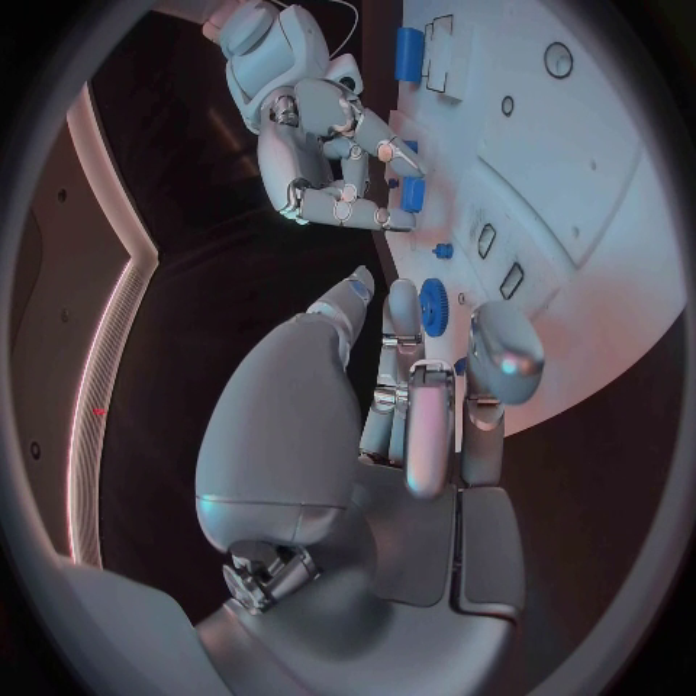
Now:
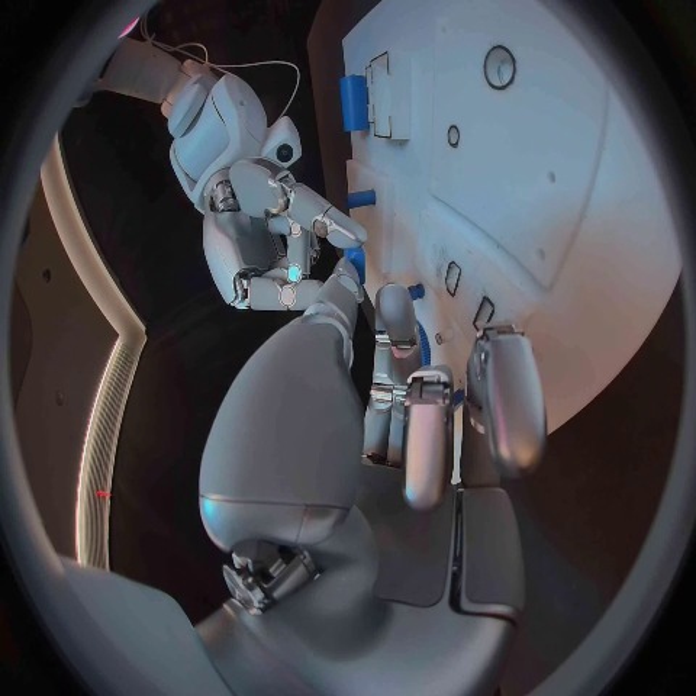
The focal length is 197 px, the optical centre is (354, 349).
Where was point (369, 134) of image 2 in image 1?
[419, 87]
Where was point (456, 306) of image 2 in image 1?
[484, 269]
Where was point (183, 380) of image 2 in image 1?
[194, 305]
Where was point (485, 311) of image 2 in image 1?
[513, 277]
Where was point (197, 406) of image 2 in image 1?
[206, 332]
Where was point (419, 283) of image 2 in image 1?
[449, 243]
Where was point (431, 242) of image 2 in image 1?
[469, 203]
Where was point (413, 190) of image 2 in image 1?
[459, 150]
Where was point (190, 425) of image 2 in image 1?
[197, 349]
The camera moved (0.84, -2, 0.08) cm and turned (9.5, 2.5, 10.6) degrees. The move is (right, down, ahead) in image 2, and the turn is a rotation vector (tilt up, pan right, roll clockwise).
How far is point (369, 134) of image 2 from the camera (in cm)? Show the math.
In image 1: (419, 87)
Lens distortion: too large to triangulate
Depth by eye ≈ 20.7 cm
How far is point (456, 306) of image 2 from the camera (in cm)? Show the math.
In image 1: (484, 269)
Lens distortion: too large to triangulate
Depth by eye ≈ 15.1 cm
